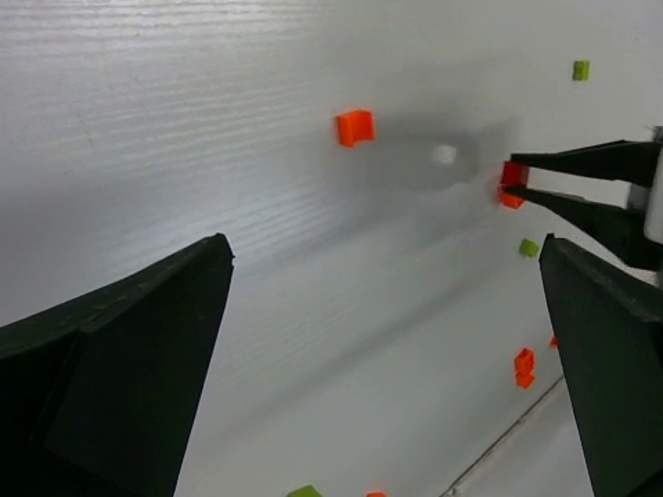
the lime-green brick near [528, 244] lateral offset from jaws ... Right 10 centimetres.
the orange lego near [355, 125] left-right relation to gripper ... Left.
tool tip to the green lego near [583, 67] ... 34 centimetres.
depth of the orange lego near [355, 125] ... 28 centimetres.
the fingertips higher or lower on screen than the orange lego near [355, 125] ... Lower.
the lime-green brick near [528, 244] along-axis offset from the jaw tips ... 16 centimetres.
